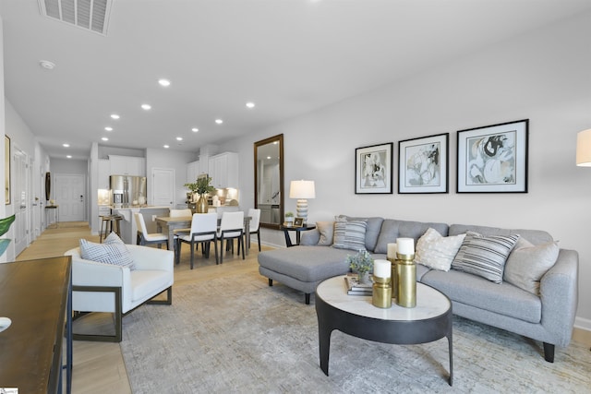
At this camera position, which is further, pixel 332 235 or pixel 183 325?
pixel 332 235

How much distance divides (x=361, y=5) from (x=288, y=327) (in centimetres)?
284

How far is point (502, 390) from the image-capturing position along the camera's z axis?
1.68 m

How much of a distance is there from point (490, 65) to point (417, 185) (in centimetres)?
152

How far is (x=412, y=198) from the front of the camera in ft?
12.3

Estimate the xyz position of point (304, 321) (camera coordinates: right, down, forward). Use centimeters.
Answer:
(8, 115, 260)

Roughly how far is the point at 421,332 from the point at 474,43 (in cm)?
301

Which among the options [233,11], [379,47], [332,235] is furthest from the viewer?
[332,235]

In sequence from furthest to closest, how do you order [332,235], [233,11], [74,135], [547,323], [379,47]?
[74,135], [332,235], [379,47], [233,11], [547,323]

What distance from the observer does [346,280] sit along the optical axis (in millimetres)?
2258

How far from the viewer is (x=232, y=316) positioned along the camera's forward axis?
2.69 m

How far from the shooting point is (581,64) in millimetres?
2512

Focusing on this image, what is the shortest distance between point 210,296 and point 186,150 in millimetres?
7211

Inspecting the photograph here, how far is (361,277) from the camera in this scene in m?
2.18

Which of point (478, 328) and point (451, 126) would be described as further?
point (451, 126)

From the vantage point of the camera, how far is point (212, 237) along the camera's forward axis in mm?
4773

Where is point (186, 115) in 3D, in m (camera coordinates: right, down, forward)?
(-2.11, -1.58, 5.47)

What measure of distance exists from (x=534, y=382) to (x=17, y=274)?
298 cm

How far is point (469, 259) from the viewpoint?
8.39 feet

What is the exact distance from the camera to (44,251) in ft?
19.2

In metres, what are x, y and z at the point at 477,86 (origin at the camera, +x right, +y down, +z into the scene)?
(2.04, -1.24, 3.14)

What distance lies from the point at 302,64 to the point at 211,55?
1.05 meters

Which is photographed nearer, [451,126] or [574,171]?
[574,171]
